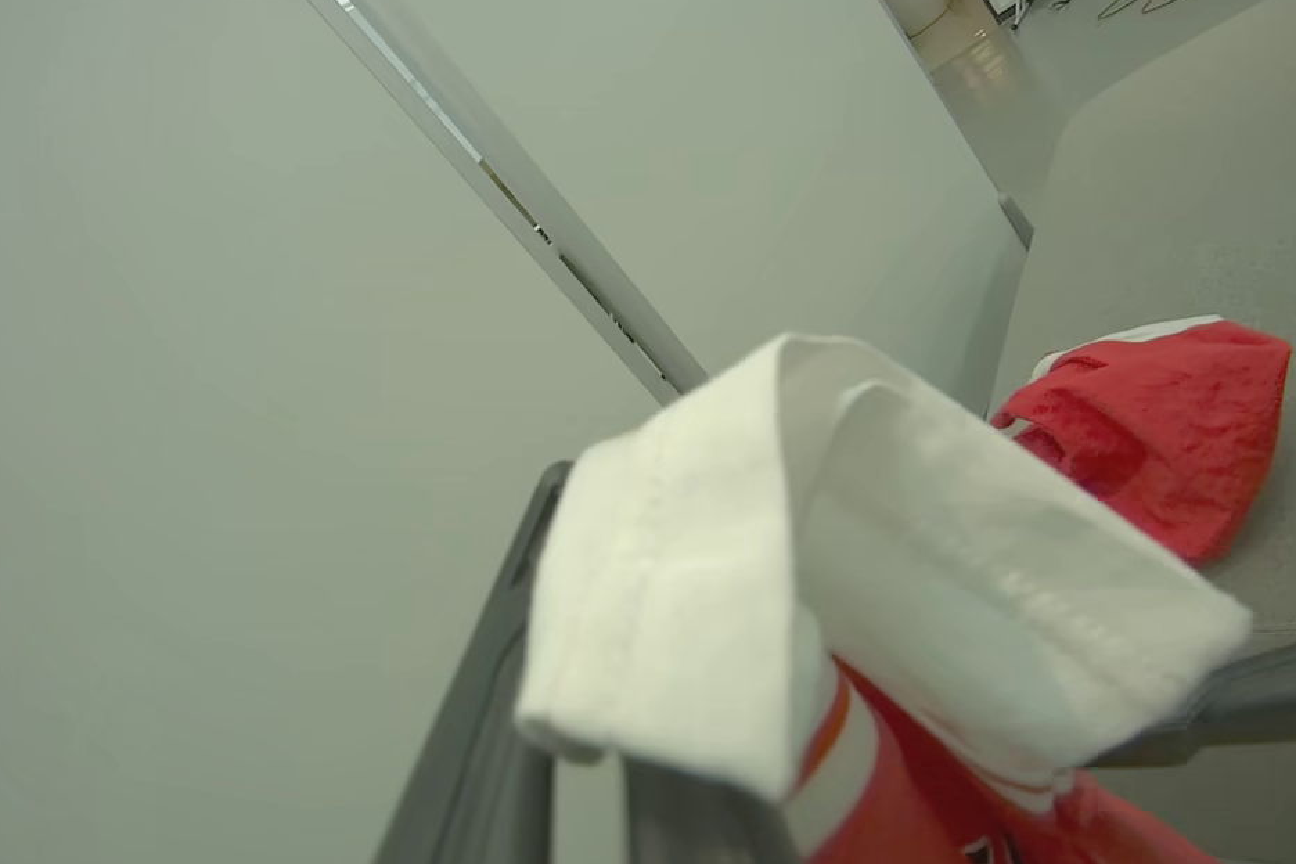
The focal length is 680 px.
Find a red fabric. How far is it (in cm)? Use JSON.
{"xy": [1154, 414], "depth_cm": 40.7}
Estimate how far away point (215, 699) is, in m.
0.46
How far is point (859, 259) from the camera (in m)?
1.00
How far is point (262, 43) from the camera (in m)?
0.57
